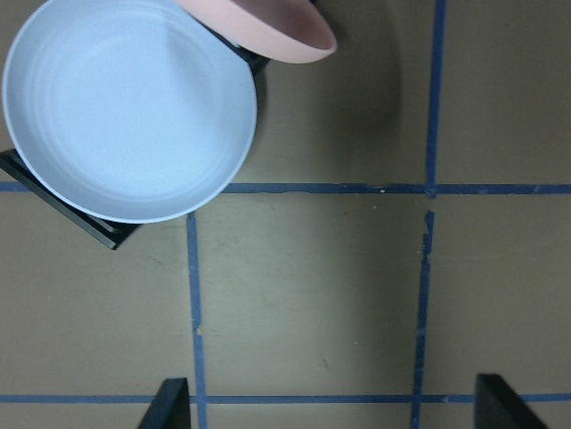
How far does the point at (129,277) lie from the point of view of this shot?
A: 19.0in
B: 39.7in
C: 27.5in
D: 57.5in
A

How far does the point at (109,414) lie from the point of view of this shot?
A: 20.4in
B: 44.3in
A

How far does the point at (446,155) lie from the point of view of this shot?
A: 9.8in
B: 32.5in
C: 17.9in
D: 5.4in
C

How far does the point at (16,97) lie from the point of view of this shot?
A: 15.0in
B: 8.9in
A

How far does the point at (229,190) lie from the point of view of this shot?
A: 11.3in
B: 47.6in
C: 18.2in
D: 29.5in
C

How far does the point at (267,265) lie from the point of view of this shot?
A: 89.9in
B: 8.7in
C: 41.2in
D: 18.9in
D

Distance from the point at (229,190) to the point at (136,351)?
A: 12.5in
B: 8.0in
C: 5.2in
B

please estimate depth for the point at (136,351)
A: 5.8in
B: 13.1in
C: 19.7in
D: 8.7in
C

